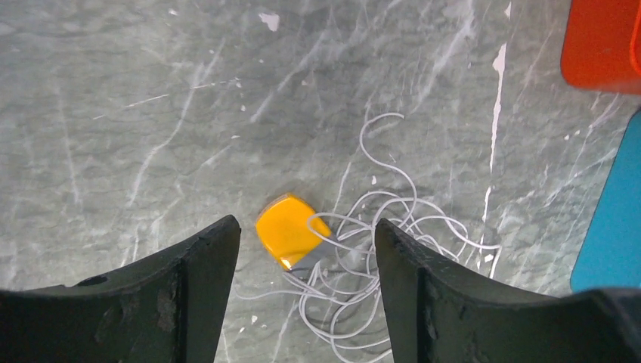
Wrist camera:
Does the point at (51, 23) fall at a range of less than 4.7 inches from the camera? Yes or no? Answer: No.
What distance separates the point at (263, 306) from the camera (inches)? Answer: 10.1 inches.
What's the 3D distance the point at (246, 131) to the point at (51, 23) (inches)? Answer: 5.3 inches.
What is the distance between the camera and the point at (291, 54) (inches)? Answer: 9.0 inches.
please estimate depth for the point at (238, 131)
(in inches) Answer: 9.1 inches.
How far from the camera would you say the point at (246, 131) is (inches)? Answer: 9.1 inches.
